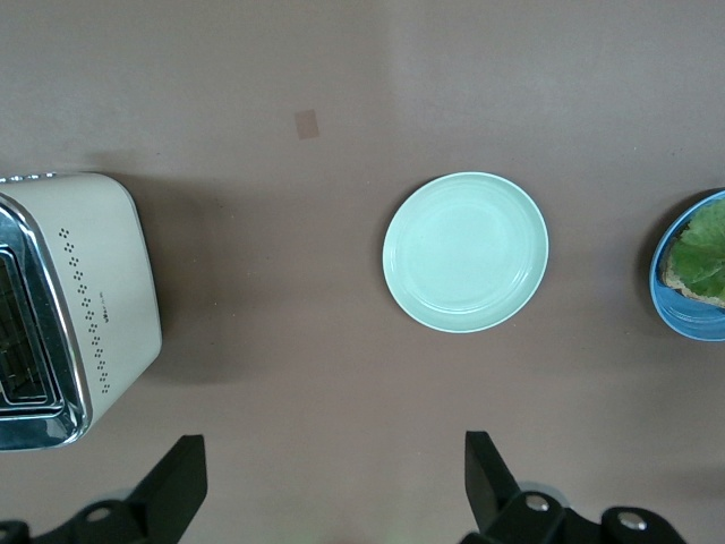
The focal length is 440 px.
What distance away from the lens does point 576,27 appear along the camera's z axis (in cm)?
47.4

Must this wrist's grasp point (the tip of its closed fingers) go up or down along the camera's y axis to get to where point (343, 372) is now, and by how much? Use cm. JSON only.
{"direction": "down", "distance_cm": 6.8}

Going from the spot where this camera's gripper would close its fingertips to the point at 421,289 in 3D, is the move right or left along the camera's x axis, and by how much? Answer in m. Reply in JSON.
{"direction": "right", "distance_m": 0.081}

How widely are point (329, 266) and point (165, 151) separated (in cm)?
23.4

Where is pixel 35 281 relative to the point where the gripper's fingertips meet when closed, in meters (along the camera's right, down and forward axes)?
(-0.265, -0.058, 0.198)

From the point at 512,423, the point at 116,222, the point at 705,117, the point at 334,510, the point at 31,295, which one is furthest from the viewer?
the point at 334,510

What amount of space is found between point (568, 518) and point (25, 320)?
1.431 ft

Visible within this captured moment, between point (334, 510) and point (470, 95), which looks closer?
point (470, 95)

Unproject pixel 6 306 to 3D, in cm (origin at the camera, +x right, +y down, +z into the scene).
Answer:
(-31.3, 2.6, 37.9)

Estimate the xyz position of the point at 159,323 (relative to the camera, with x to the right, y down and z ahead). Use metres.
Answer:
(-0.261, 0.059, 0.552)

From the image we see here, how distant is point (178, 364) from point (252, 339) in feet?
0.360

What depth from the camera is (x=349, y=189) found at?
0.524 metres

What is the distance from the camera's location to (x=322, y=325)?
0.578 meters

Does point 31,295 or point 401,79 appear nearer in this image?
point 31,295

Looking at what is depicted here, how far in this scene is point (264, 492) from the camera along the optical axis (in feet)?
2.167

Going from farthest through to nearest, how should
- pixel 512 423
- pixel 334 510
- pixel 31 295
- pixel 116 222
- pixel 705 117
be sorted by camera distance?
pixel 334 510 > pixel 512 423 > pixel 705 117 > pixel 116 222 > pixel 31 295

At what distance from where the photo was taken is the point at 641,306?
1.878ft

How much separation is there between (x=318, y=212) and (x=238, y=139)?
0.124 metres

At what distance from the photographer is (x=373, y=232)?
540 mm

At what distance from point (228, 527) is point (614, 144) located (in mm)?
765

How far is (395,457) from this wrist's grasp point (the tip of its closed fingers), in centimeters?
52.1

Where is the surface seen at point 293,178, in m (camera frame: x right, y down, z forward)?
(-0.085, -0.117, 0.520)

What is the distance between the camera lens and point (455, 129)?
0.504 meters

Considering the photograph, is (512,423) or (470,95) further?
(512,423)

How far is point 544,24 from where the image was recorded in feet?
1.551

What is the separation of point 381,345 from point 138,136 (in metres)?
0.389

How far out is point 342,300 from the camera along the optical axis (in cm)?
56.7
